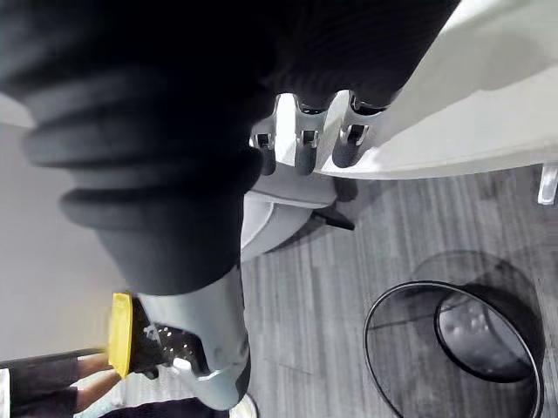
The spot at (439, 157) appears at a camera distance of 11.3 centimetres.
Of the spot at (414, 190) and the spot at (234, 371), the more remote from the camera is the spot at (414, 190).
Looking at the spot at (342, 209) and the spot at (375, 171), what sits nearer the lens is the spot at (375, 171).
